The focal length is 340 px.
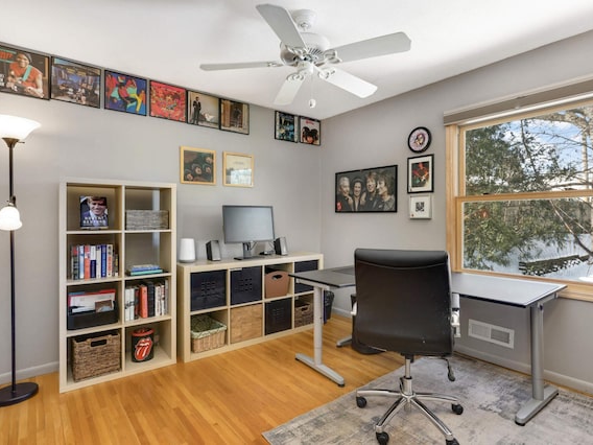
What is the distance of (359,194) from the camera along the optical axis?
13.1 feet

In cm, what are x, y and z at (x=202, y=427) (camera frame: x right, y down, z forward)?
(-56, 122, 205)

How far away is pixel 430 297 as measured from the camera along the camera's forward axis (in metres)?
1.80

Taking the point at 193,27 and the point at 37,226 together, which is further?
the point at 37,226

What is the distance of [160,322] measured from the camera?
3.20 metres

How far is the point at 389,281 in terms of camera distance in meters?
1.87

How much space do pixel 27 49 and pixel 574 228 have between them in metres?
4.33

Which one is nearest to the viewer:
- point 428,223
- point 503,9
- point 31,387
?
point 503,9

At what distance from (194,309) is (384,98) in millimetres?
2877

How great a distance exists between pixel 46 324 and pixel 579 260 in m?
4.13

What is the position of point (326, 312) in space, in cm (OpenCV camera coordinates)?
(35, 104, 390)

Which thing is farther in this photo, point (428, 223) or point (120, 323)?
point (428, 223)

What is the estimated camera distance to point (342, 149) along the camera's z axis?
4.23 meters

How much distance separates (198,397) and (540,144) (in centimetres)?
320

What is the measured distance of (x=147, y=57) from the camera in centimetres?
273

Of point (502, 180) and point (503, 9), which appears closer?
point (503, 9)

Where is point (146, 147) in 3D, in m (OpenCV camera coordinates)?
(-1.39, -0.69, 3.21)

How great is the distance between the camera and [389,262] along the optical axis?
1.85 metres

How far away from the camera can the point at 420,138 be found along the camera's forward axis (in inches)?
132

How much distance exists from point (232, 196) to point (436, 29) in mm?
2461

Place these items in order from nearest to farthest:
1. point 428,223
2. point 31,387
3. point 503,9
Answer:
point 503,9 → point 31,387 → point 428,223

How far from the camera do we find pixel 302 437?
1.92m

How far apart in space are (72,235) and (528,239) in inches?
147
